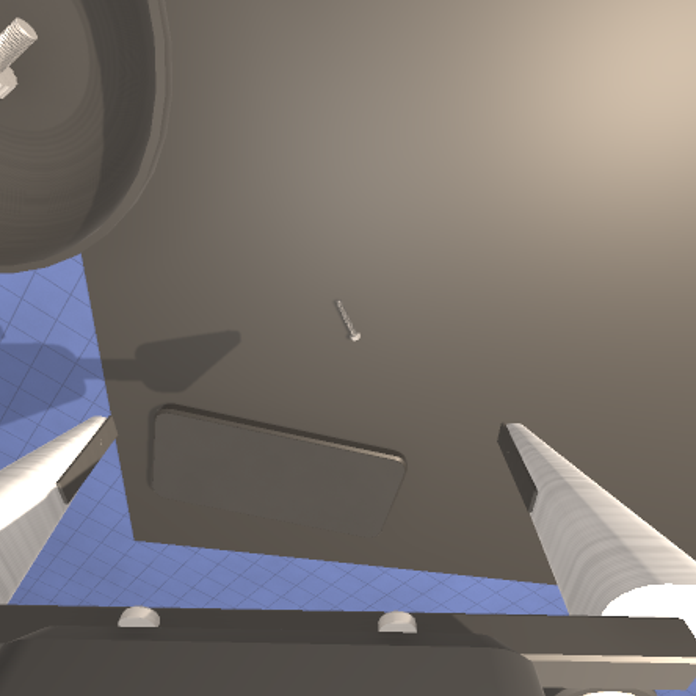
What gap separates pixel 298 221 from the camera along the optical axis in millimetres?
200

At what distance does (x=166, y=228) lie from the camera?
0.20m

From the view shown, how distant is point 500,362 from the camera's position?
0.23m

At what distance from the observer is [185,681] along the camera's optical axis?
0.05 meters

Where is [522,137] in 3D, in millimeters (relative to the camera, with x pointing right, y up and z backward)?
(75, 90, -179)

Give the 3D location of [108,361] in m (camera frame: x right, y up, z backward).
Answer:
(-0.135, -0.007, -0.242)

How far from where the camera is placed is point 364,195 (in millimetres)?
193

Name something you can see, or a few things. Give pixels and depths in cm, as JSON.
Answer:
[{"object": "bowl", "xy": [66, 90], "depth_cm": 17.3}, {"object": "bolt", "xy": [353, 331], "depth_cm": 22.3}]

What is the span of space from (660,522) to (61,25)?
419 mm

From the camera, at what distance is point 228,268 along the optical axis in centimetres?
21.3

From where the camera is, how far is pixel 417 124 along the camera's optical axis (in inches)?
7.01

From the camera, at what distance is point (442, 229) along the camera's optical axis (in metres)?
0.20

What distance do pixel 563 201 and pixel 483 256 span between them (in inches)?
1.62
